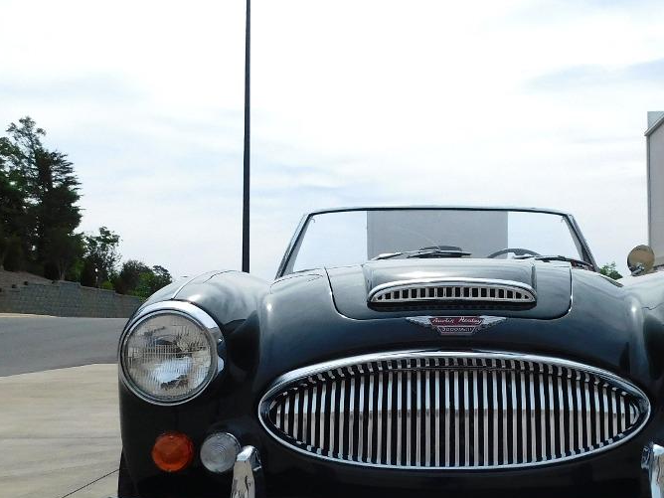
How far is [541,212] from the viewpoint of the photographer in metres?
4.18

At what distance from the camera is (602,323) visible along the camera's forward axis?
2.47 meters

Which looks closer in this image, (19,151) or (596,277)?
(596,277)

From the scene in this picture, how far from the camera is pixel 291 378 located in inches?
93.7

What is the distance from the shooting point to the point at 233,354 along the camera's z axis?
2.47 m

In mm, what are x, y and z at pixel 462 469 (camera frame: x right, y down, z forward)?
(311, 526, 2256)

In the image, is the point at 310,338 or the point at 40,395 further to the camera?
the point at 40,395

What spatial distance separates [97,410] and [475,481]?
6140 mm

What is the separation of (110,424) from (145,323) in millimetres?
4730

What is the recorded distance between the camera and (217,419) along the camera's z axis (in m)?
2.40

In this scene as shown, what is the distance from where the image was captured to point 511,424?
2285 mm

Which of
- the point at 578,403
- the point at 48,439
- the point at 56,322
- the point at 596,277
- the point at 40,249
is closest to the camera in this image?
the point at 578,403

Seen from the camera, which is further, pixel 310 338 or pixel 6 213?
pixel 6 213

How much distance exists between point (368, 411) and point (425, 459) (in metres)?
0.18

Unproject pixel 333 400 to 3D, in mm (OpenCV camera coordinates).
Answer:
(5, 370, 2356)

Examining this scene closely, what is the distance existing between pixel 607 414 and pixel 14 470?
12.7ft

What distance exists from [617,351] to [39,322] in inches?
857

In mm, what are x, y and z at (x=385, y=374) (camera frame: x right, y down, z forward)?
(132, 309, 2365)

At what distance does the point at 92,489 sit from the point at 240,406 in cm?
259

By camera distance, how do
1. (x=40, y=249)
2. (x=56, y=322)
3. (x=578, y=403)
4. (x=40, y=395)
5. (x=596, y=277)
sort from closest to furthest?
(x=578, y=403) → (x=596, y=277) → (x=40, y=395) → (x=56, y=322) → (x=40, y=249)

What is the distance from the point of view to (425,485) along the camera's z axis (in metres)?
2.25

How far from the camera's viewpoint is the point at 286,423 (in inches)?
92.7

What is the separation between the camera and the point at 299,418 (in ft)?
7.71
